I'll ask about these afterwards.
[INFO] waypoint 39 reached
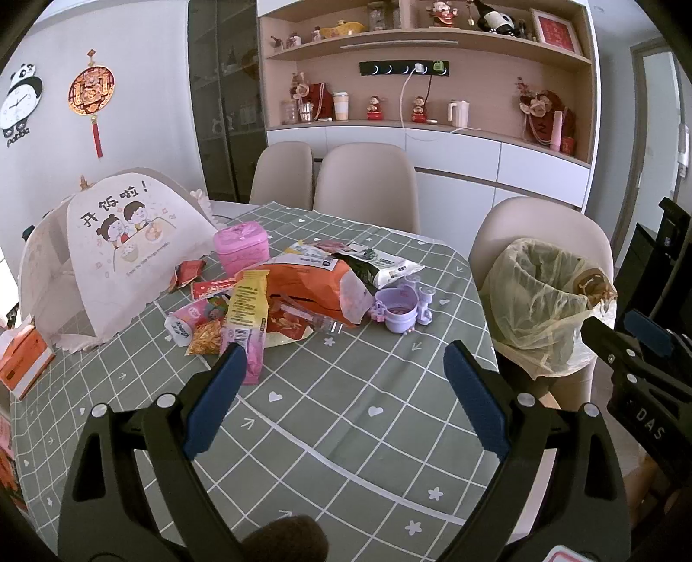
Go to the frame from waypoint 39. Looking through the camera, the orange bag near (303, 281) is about 10.6 inches away.
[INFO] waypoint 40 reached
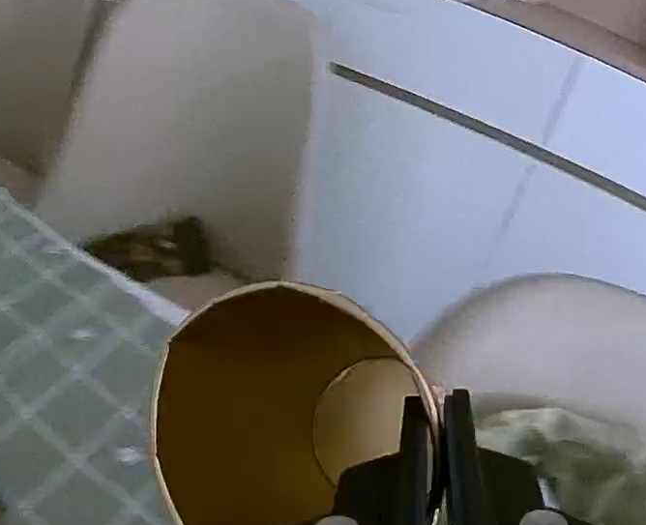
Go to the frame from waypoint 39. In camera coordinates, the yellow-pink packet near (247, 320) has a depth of 10.5 inches.
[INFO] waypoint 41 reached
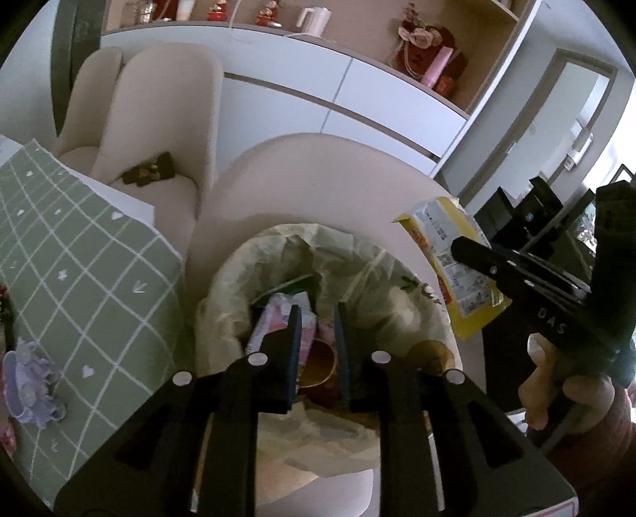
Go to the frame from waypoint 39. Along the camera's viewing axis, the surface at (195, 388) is 2.9 inches out.
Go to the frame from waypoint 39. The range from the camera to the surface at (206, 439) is 2.6 inches.
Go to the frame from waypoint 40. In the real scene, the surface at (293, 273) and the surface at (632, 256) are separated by 22.6 inches, point to point.
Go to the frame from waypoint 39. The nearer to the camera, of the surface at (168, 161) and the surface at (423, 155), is the surface at (423, 155).
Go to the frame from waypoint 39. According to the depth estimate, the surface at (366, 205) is 42.4 inches from the camera.
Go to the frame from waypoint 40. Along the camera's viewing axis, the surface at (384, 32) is 36.6 inches out.
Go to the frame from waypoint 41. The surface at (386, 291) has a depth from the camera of 10.6 inches.
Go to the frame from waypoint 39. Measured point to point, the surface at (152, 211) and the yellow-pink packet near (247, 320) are 15.2 inches apart.
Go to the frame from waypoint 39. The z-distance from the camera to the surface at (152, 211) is 17.2 inches.
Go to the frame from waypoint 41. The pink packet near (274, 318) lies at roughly 9.6 inches from the camera.
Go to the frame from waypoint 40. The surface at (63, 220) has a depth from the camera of 36.7 inches.
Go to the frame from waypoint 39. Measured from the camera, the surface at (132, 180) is 16.6 inches away.
